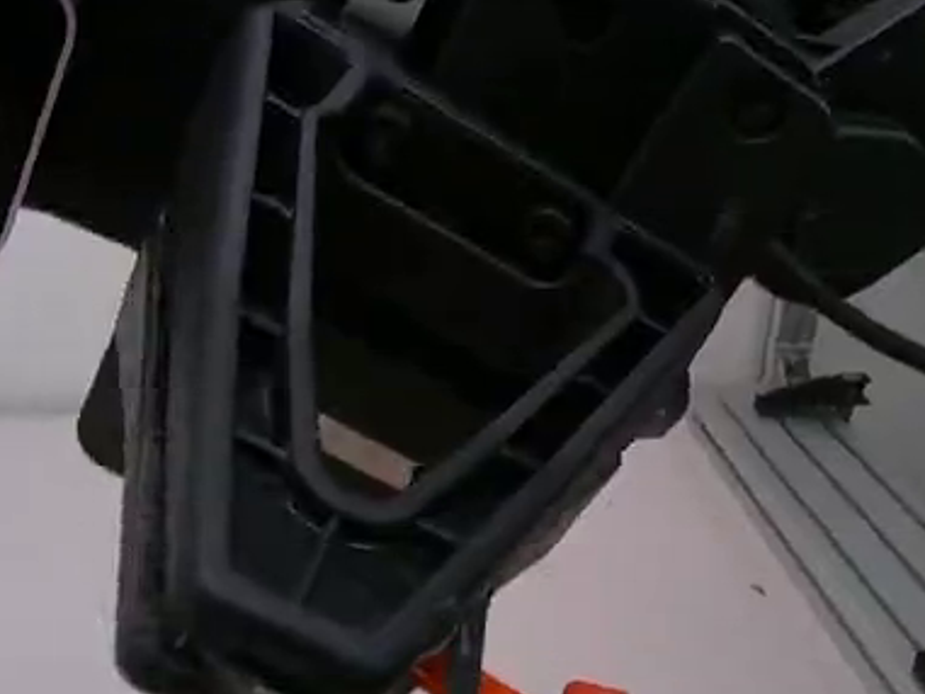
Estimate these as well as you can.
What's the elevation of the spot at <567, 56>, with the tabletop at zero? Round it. 37 centimeters
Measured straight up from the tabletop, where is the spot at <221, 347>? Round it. 36 centimeters
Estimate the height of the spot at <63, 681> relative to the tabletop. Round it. 0 centimeters
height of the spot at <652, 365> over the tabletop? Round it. 35 centimeters
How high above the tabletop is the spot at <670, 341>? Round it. 35 centimeters
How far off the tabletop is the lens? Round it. 38 centimeters
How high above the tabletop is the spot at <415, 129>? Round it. 37 centimeters
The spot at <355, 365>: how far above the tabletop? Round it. 34 centimeters
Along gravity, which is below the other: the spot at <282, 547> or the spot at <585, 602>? the spot at <585, 602>
